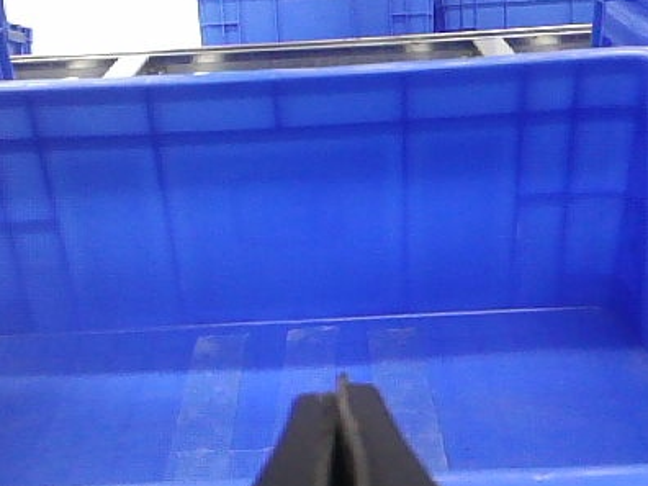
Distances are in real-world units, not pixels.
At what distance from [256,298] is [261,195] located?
0.228 ft

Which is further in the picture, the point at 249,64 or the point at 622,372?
the point at 249,64

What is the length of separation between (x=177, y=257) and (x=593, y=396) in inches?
9.71

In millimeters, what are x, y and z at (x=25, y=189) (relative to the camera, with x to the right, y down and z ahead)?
(-171, -31, 463)

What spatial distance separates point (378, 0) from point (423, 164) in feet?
3.63

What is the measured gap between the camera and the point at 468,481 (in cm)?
17.3

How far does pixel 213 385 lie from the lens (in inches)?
18.00

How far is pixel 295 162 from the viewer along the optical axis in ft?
1.49

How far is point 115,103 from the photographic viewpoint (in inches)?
17.31

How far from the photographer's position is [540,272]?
0.49 m

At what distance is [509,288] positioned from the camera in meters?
0.49

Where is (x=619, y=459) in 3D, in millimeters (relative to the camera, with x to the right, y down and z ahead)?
(142, 104, 392)

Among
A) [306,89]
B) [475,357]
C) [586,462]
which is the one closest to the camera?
[586,462]

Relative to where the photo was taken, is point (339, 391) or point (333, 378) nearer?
point (339, 391)

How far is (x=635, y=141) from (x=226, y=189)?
23.0cm

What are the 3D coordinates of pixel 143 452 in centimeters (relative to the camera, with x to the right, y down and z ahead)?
(-9.2, 10.7, 41.5)

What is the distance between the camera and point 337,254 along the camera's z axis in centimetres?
48.1

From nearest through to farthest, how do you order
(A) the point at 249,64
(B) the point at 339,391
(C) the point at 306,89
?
(B) the point at 339,391 < (C) the point at 306,89 < (A) the point at 249,64

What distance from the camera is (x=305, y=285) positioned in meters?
0.49

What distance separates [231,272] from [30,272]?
0.396ft

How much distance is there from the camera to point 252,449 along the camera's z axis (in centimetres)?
41.3

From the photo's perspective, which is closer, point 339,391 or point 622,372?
point 339,391

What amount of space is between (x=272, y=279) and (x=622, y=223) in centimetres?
20.8
